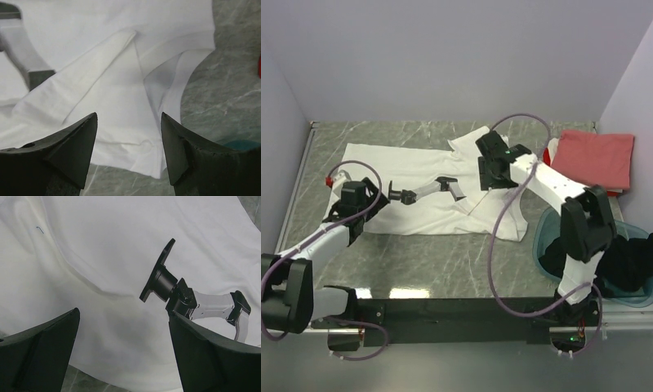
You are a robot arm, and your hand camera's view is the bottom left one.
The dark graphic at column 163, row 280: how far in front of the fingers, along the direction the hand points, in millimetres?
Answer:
77 millimetres.
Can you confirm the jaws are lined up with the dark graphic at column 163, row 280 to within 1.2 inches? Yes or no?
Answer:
No.
